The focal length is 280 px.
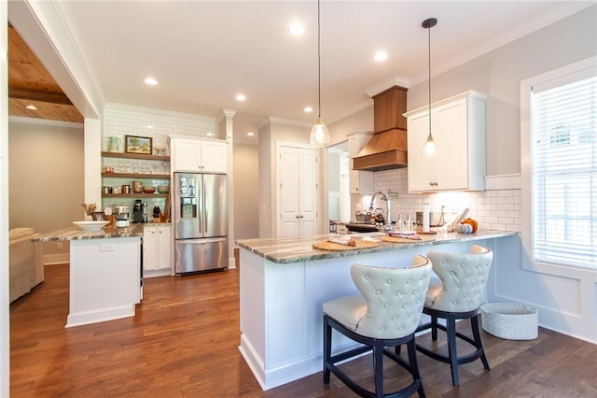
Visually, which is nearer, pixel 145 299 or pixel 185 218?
pixel 145 299

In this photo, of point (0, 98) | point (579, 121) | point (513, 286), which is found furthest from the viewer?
point (513, 286)

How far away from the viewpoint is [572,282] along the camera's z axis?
2537 millimetres

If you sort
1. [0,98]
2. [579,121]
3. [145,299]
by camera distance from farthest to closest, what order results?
[145,299] > [579,121] > [0,98]

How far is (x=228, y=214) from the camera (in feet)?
17.0

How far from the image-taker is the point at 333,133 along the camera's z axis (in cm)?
566

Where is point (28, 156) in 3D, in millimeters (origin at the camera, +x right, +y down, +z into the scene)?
(-5183, -815, 5383)

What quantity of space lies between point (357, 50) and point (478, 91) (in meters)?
1.45

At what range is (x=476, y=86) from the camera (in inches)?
127

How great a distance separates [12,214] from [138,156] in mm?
2844

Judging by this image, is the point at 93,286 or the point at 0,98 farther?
the point at 93,286

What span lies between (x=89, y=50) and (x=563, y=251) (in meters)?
5.27

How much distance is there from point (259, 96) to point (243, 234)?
412cm

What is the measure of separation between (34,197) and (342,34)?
6316 millimetres

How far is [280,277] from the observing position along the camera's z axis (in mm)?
1943

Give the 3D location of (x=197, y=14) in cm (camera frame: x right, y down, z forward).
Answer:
(-92, -168, 255)

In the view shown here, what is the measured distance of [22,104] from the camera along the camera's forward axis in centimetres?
451

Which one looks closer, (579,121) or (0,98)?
(0,98)

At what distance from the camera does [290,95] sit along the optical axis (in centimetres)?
446

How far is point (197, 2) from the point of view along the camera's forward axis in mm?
2400

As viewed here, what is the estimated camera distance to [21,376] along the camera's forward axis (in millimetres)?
1994

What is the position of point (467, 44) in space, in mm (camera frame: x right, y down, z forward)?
(1857, -1693, 3076)

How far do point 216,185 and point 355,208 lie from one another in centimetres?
251
